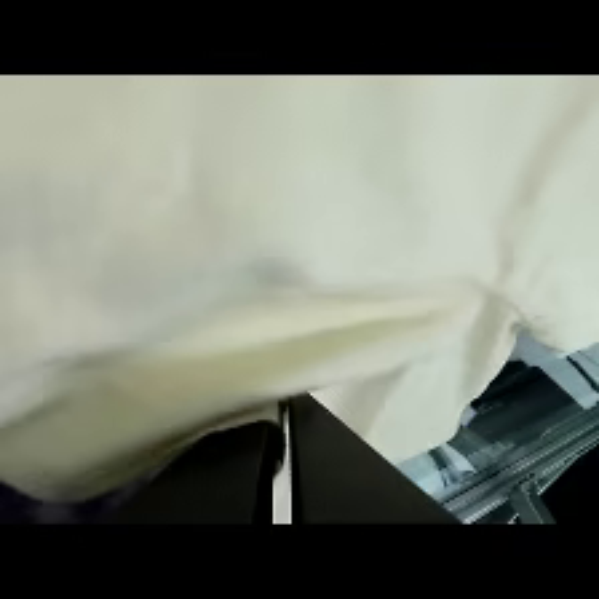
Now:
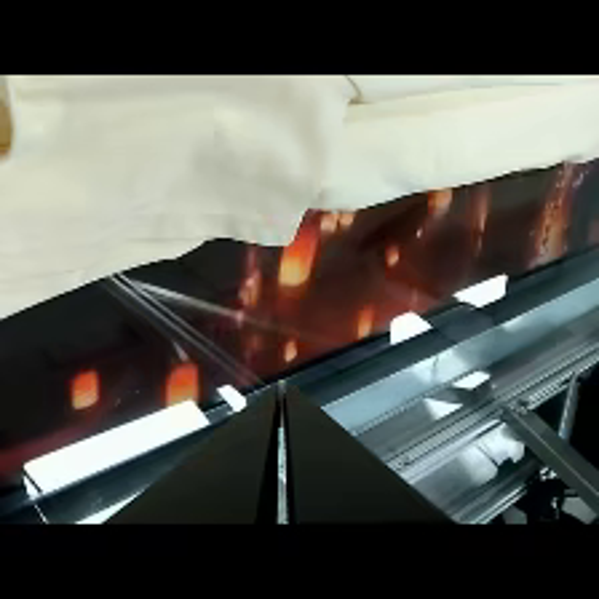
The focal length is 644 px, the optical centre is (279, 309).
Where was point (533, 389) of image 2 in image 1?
[540, 465]
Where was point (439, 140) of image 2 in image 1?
out of view
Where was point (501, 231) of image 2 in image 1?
out of view
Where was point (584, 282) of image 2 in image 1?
out of view
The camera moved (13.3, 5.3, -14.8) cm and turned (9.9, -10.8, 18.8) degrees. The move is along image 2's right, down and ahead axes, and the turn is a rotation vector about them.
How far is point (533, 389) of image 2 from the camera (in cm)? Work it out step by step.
In image 1: (540, 465)
Lens distortion: small
With the camera's turn undone = (540, 465) rotated by (-9.9, 10.8, -18.8) degrees = (776, 480)
Disparity in x = 776 - 533 = 243 px
Pixels from centre = 776 - 279 = 497 px
Depth = (focal length × move right - pixels from centre × move ahead) / disparity = (644 × 13.3 - 497 × (-14.8)) / 243 = (8565.2 - (-7355.6)) / 243 = 15920.8 / 243 = 65.5 cm
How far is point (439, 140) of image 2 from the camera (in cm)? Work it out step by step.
In image 1: out of view, so can't triangulate
Depth by eye ≈ 37.6 cm
